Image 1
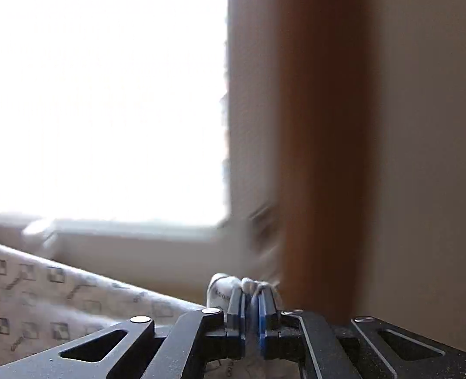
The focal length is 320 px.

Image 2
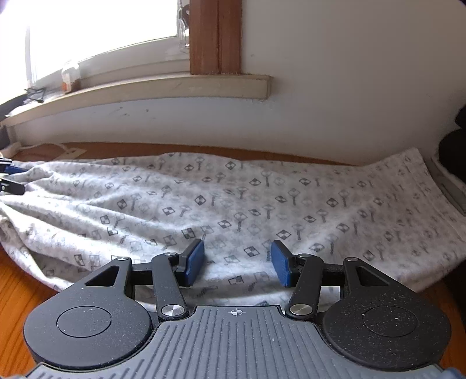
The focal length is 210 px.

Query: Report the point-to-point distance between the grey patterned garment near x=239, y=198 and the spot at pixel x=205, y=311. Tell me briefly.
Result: approx 15.9 centimeters
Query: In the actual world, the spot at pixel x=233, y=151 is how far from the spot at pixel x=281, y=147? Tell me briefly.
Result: Approximately 7.7 centimeters.
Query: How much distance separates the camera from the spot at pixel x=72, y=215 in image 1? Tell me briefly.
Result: The spot at pixel x=72, y=215 in image 1 sits about 49.9 centimeters away.
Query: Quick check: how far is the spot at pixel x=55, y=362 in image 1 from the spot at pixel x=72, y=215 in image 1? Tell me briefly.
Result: 49.3 centimeters
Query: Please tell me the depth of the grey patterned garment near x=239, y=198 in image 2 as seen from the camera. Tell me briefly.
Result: 21.3 centimeters.
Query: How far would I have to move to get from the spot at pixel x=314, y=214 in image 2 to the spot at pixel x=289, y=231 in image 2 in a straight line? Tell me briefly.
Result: Just about 3.9 centimeters.
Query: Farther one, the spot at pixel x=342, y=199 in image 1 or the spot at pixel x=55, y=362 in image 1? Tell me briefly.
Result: The more distant is the spot at pixel x=342, y=199 in image 1.
